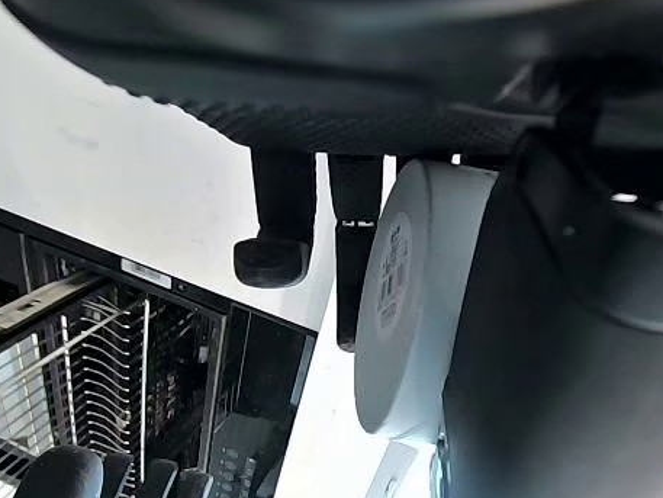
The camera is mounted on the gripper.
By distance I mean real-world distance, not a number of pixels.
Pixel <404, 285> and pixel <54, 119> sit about 484 mm from each other.
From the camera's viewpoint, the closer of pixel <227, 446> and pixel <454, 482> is pixel <454, 482>.
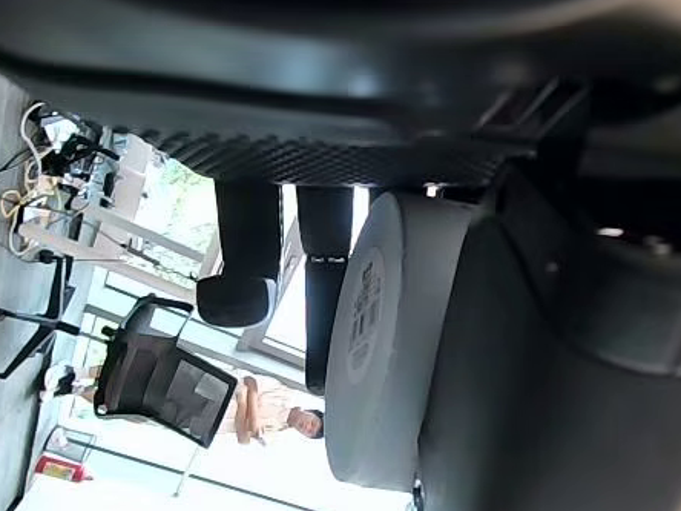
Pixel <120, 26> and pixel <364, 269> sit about 65 mm from each other.
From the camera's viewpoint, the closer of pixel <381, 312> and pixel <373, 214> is pixel <381, 312>.
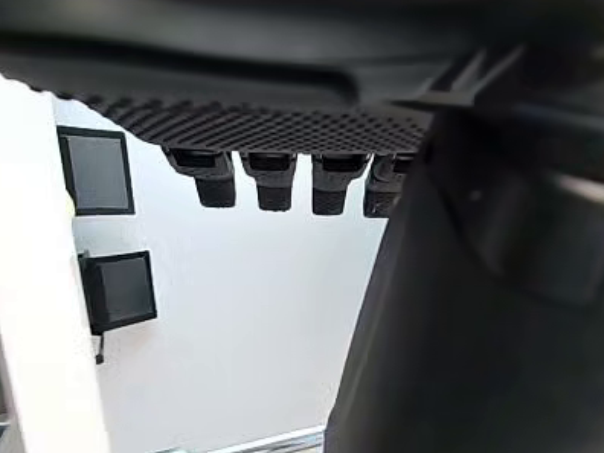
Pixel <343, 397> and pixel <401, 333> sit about 18 mm from each other.
